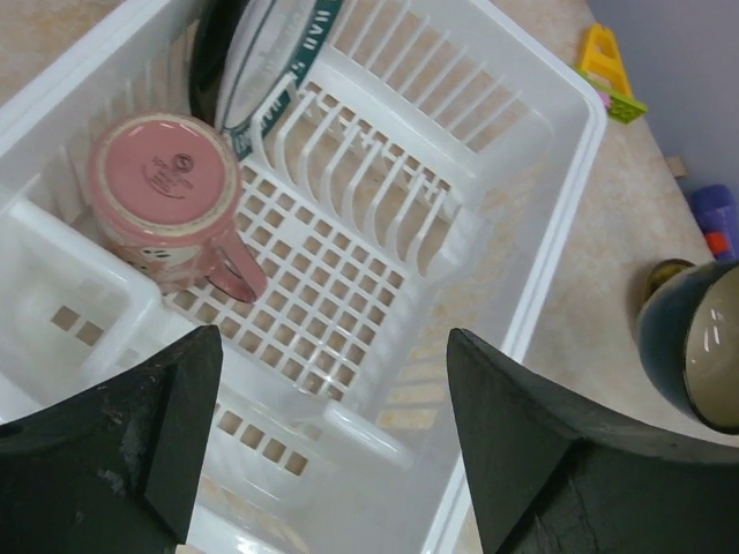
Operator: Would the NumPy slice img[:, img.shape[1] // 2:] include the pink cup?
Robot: No.
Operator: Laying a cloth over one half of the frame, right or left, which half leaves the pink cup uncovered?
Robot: Right.
